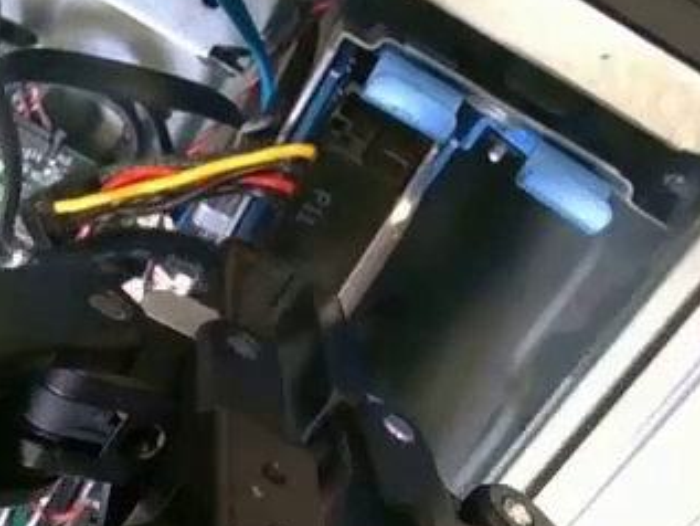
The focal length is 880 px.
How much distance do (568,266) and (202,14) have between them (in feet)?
0.332

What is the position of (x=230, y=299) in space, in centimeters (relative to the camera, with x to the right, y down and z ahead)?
(-1.8, 0.6, 13.3)

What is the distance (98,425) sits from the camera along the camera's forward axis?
101 millimetres

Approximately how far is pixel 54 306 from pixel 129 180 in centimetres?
5.4

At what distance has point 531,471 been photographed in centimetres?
16.9

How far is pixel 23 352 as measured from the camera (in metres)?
0.091

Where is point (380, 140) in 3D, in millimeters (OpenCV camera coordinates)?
(5, -22, 163)

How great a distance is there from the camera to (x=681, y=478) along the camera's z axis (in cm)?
36.1

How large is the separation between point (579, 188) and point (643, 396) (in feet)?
0.715

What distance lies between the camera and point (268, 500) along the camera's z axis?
3.35 inches

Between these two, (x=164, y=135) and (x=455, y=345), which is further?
(x=164, y=135)

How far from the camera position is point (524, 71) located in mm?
156

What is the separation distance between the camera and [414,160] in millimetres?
164

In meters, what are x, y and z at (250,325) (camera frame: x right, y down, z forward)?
(-0.015, 0.009, 0.129)

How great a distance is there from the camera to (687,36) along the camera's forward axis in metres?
0.141

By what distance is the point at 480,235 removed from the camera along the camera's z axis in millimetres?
269

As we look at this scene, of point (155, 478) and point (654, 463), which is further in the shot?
point (654, 463)

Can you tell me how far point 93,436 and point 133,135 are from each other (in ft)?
0.695

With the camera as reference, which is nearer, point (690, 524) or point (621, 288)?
point (621, 288)

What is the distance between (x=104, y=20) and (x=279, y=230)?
16.0 centimetres

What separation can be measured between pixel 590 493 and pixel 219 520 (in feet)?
1.031

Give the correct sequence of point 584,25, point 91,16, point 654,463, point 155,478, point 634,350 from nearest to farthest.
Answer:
point 155,478, point 584,25, point 634,350, point 91,16, point 654,463

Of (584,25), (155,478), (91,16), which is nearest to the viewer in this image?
(155,478)
